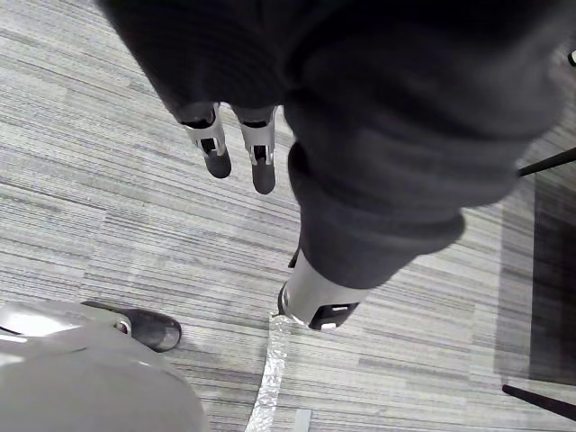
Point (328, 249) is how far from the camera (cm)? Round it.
About 8cm.
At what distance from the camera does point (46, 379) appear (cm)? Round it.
About 16cm.
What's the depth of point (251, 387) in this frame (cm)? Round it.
About 58cm.
